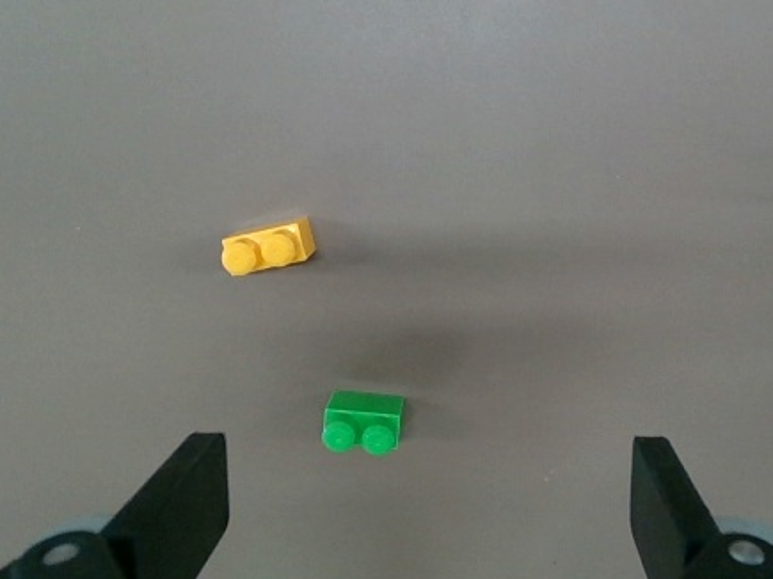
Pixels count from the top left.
How far in the gripper's pointing direction does the yellow block seen at column 267, row 245 lie beyond the fingertips in cm? Roughly is fine.
approx. 37 cm
Would the gripper have to move left or right to meet the yellow block seen at column 267, row 245?
left
